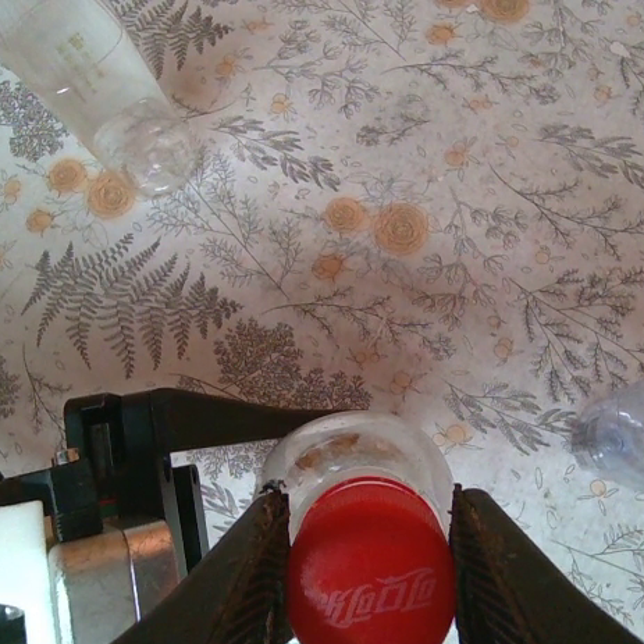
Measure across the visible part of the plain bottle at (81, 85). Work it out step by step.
Real span ≈ 5.9 cm
Opposite edges: (53, 113), (129, 38)
Apparent span = √((129 - 53)² + (113 - 38)²) = 107 px
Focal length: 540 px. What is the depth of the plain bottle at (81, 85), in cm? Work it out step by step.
Distance from the camera = focal length × real span / apparent span = 540 × 5.9 / 107 = 29.8 cm
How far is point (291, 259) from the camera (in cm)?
37.3
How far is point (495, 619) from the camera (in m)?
0.066
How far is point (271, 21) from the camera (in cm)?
42.5
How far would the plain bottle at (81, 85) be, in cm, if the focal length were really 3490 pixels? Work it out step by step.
Distance from the camera = focal length × real span / apparent span = 3490 × 5.9 / 107 = 192.4 cm
